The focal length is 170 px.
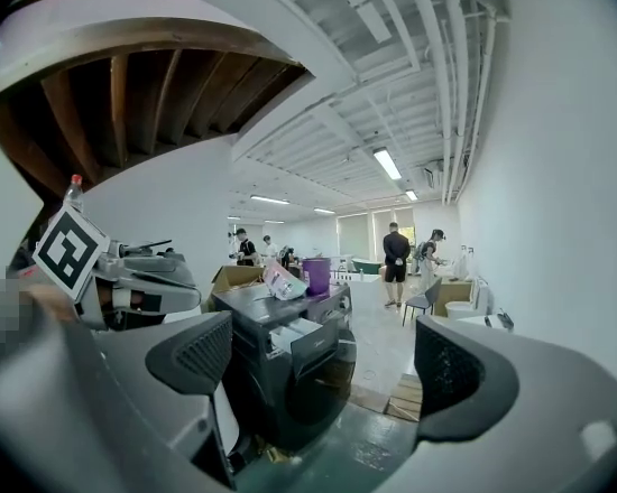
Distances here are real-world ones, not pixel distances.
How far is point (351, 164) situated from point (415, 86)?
183.5 cm

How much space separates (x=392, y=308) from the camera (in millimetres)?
2964

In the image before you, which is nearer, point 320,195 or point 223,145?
point 223,145

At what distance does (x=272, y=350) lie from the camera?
0.544 metres

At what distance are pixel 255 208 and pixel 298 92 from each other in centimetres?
406.3

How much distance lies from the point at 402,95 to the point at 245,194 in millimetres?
4022

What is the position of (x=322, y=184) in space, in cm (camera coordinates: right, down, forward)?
(32.9, -151.0, 392.9)

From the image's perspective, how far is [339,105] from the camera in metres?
1.459

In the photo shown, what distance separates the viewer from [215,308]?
813 millimetres

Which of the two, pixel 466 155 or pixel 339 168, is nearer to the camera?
pixel 466 155

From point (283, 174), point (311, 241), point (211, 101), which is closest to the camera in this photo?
point (211, 101)

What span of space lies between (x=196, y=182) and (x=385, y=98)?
211.6 centimetres

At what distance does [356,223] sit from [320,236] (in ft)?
3.749

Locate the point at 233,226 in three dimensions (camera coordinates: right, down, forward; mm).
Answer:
(-2341, -592, 5101)

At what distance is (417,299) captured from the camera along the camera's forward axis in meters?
2.146

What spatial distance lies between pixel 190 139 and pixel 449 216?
560.2cm

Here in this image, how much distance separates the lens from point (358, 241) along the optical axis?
4.758m

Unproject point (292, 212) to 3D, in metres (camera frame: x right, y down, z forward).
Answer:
(-0.508, -1.048, 5.134)

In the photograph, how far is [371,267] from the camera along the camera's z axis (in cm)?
455.4

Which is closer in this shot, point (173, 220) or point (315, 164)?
point (173, 220)

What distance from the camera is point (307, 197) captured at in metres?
4.715

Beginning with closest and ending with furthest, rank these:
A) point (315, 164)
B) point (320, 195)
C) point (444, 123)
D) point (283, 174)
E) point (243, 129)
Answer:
point (444, 123)
point (243, 129)
point (315, 164)
point (283, 174)
point (320, 195)

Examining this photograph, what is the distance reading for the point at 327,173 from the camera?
3.291 meters
